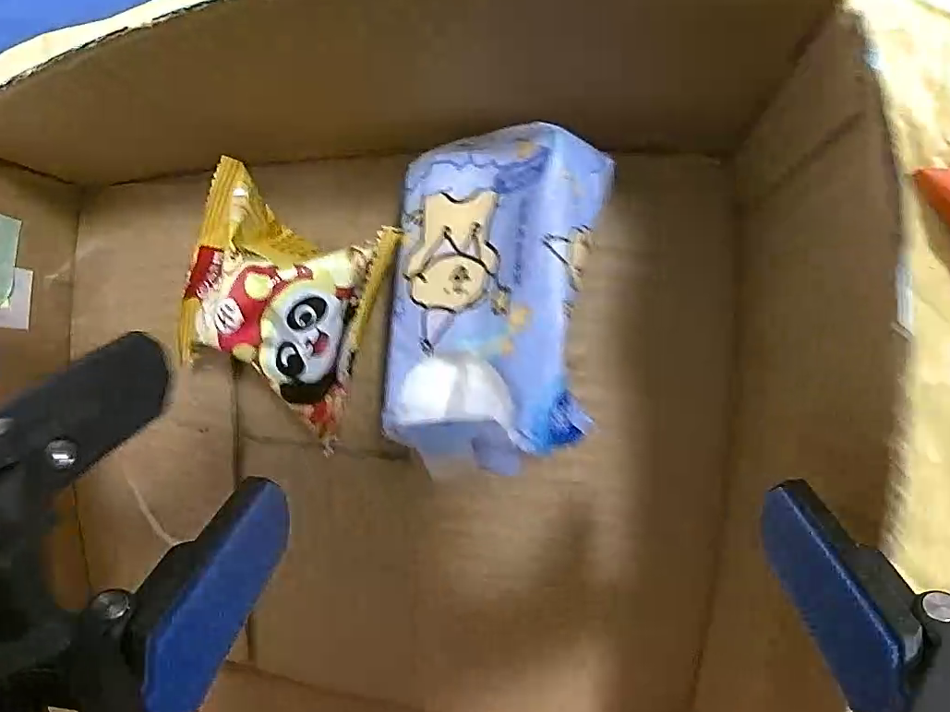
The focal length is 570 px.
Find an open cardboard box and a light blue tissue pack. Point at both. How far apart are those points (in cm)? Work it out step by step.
Open cardboard box: pixel (797, 267), depth ≈ 14.0 cm
Light blue tissue pack: pixel (492, 294), depth ≈ 15.7 cm
Gap in the image plane ≈ 8.2 cm
Depth gap = 15.7 − 14.0 = 1.7 cm
Total distance = √(gap in the image plane² + depth gap²) = √(8.2² + 1.7²) = 8.4 cm
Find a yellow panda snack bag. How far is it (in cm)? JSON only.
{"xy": [280, 303], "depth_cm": 16.6}
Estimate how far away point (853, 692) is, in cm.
6.2
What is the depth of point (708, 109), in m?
0.161
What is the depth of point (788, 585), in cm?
9.1
